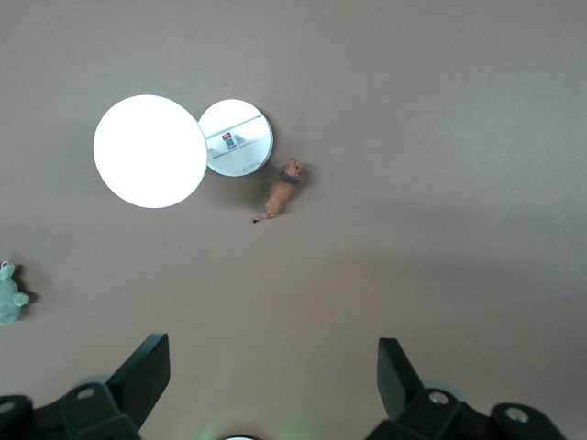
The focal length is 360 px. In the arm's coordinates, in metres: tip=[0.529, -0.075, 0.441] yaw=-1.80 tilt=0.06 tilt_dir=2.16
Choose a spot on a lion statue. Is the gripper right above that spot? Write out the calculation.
Lion statue: at (282, 188)
Going straight down, the gripper lands at: (301, 225)
Offset right in the image ~ -0.027 m
Offset up in the image ~ 0.066 m
Image right, in the arm's axes = (cos(yaw), sin(yaw)) = (cos(-1.80), sin(-1.80)) = (-0.227, -0.974)
Image up, in the arm's axes = (-sin(yaw), cos(yaw)) = (0.974, -0.227)
Move = offset right * image right + offset up * image up = -0.027 * (-0.227, -0.974) + 0.066 * (0.974, -0.227) = (0.070, 0.011) m
Goal = tip + move = (0.529, -0.075) + (0.070, 0.011) = (0.599, -0.064) m
Distance to move = sqrt(0.070**2 + 0.011**2) = 0.071 m
Lined up (within 0.02 m)? 0.071 >= 0.02, so no
